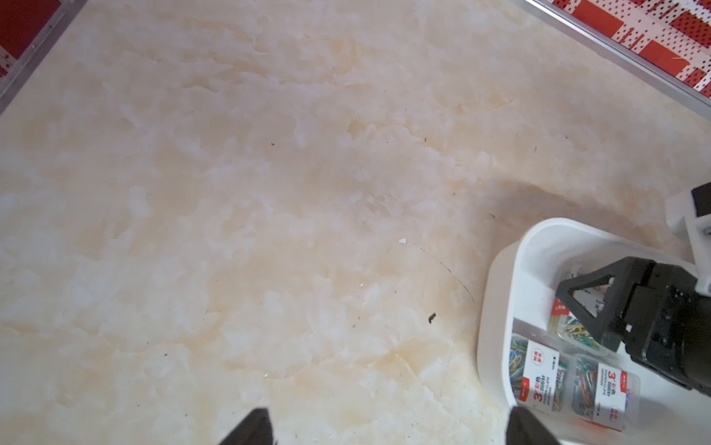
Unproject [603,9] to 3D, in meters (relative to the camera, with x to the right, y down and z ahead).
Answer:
(0.335, -0.268, 0.425)

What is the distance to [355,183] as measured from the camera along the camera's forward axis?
1.017ft

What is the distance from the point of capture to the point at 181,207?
0.28 meters

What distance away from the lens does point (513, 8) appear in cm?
39.4

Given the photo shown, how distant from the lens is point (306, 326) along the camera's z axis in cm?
27.4

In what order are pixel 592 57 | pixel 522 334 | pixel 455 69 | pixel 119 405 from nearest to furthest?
pixel 119 405 → pixel 522 334 → pixel 455 69 → pixel 592 57

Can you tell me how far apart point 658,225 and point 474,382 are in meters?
0.29

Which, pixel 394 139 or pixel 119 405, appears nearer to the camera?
pixel 119 405

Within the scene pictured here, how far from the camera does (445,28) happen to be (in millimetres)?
370

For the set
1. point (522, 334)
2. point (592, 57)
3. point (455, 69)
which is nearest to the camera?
point (522, 334)

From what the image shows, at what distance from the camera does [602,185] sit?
0.35 m

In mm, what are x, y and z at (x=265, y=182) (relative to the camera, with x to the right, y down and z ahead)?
(-77, -32, 298)

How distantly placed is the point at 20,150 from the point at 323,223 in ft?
0.75

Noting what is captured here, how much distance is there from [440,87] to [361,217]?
0.16 meters

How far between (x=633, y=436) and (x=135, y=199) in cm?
47.8

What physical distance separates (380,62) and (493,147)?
145 mm

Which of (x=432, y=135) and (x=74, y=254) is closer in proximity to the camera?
(x=74, y=254)

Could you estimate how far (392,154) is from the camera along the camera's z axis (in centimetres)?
32.3

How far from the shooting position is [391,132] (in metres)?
0.33

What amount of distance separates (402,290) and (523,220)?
149 mm

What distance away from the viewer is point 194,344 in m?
0.26

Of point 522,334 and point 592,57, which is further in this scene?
point 592,57

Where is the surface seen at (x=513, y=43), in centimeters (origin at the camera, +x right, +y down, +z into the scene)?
(18.8, -19.7, 38.2)
